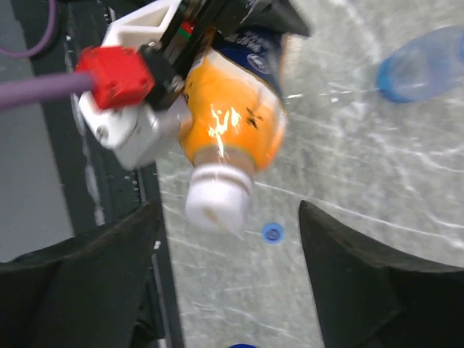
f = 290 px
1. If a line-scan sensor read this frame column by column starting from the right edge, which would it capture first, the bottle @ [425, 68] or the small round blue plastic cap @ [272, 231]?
the bottle
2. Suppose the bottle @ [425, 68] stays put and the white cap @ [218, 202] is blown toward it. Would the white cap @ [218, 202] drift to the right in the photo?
yes
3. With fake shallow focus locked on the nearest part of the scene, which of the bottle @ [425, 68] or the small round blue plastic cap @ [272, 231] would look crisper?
the bottle
